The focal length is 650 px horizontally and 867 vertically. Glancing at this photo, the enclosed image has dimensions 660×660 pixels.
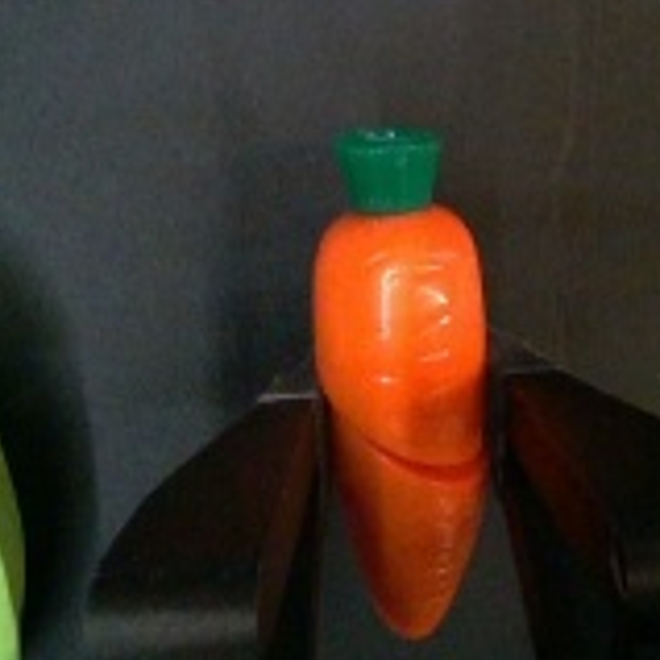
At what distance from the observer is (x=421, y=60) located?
0.489 ft

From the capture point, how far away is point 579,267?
163 millimetres

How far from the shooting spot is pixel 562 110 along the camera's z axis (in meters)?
0.15

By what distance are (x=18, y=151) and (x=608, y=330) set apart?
0.15 metres

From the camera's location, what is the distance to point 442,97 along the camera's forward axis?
0.15 meters

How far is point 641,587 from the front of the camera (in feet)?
0.23

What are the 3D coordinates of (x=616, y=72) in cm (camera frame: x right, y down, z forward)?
(7.1, -4.8, 15.2)

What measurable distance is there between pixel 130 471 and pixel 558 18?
5.24 inches

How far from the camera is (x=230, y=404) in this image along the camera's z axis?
0.542 ft

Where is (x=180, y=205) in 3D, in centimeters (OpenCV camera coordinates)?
(-3.4, -2.2, 15.4)

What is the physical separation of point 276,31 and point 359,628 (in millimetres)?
119

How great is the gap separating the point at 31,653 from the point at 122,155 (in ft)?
0.32

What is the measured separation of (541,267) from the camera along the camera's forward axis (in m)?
0.16

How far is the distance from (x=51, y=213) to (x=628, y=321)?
144 millimetres

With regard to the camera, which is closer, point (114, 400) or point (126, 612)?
point (126, 612)

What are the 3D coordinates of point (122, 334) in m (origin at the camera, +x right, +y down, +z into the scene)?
(-0.049, 0.000, 0.159)

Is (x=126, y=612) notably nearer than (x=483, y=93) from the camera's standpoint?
Yes

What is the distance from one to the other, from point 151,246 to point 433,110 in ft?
0.23

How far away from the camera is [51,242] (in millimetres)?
154

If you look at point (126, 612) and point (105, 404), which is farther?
point (105, 404)

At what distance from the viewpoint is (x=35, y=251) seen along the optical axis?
0.505ft
